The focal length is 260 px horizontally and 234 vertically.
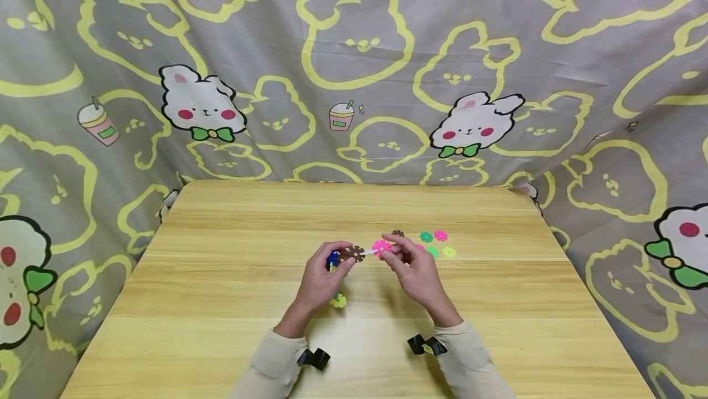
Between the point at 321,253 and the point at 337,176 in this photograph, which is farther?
the point at 337,176

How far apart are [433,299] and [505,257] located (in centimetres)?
33.7

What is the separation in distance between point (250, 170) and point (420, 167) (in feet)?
1.555

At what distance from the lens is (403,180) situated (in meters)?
0.745

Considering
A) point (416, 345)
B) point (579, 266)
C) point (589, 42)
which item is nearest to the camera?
point (416, 345)

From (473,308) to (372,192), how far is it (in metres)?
0.396

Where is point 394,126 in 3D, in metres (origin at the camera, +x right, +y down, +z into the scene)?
(0.096, -0.195, 0.613)

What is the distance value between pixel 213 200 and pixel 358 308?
19.14 inches

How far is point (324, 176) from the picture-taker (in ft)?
2.444

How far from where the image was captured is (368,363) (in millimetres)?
468

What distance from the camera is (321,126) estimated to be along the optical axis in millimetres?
597

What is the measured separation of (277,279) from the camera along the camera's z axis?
56.1 cm

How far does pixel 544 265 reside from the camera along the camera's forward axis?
0.609m

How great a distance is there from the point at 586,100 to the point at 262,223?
77.8 cm

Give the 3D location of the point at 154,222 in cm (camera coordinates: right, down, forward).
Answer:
(-47.3, 5.8, 60.9)

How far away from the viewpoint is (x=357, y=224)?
66.0 cm

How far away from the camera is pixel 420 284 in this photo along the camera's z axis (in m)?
0.389

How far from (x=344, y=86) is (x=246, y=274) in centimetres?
49.0

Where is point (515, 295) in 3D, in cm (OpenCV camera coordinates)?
(34.9, 22.7, 55.6)

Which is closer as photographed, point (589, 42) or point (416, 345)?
point (416, 345)

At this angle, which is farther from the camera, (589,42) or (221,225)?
(221,225)

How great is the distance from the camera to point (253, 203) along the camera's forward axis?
69.2cm

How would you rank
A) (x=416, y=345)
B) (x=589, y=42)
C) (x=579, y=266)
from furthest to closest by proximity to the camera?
(x=579, y=266)
(x=589, y=42)
(x=416, y=345)
